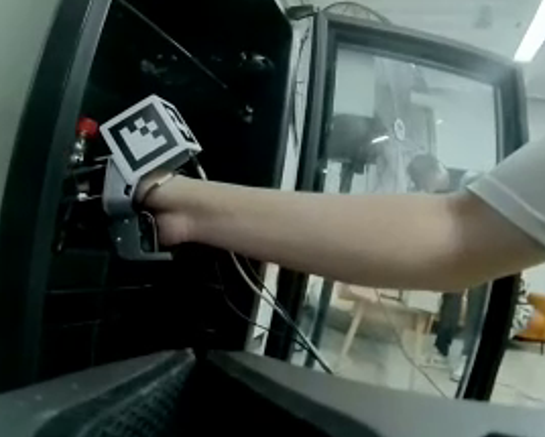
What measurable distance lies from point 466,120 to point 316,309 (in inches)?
15.97

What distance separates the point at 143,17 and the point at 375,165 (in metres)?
0.40

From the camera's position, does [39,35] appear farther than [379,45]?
No

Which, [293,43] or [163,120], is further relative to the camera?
[293,43]

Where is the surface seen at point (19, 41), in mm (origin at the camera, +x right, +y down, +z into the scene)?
(-181, -133, 153)

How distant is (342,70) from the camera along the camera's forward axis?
1.560 feet

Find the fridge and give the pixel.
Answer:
(127, 59)

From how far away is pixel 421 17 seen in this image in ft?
8.73

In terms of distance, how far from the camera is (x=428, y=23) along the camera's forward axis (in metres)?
2.73

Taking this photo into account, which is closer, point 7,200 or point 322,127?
point 7,200

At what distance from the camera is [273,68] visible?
0.47 meters

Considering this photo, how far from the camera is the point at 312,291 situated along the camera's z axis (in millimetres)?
488

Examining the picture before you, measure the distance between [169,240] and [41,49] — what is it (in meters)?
0.22

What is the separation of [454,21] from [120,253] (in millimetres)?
3631

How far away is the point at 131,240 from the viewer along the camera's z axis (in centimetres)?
28.7

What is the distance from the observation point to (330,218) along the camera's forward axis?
27.9cm

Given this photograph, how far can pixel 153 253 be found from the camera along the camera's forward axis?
0.30 meters

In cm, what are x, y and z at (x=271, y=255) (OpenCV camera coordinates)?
(0.0, 3.5, 29.1)
